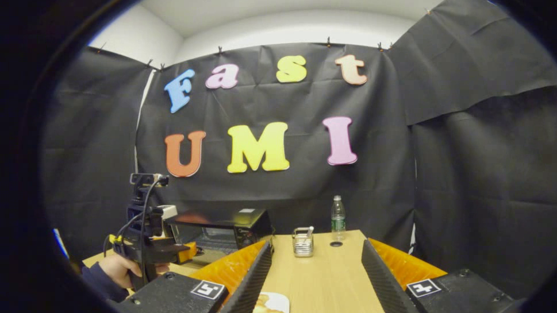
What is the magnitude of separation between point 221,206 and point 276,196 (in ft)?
1.116

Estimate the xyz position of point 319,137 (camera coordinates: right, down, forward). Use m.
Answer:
(0.229, -0.123, 1.014)

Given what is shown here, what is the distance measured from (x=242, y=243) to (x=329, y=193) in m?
0.614

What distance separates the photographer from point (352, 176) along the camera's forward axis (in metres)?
0.940

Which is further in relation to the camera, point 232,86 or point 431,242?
point 232,86

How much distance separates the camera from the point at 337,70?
1.093 metres

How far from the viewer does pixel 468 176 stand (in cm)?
44.5

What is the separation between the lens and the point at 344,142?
973mm

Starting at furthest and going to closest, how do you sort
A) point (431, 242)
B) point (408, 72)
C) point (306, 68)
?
point (306, 68) > point (408, 72) > point (431, 242)

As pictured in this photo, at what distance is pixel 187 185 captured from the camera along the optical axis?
1053 millimetres

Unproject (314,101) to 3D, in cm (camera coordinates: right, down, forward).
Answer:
(20.6, -38.3, 107.4)

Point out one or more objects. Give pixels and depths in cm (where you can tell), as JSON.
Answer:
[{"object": "small white plate", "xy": [270, 309]}, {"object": "wooden table", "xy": [324, 305], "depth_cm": 27.9}]

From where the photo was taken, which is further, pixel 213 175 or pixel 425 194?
pixel 213 175

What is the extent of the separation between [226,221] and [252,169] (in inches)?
21.39

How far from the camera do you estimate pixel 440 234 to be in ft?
1.847

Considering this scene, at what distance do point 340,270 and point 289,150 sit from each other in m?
0.748

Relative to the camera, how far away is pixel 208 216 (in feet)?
1.888

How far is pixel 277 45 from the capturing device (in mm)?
1198
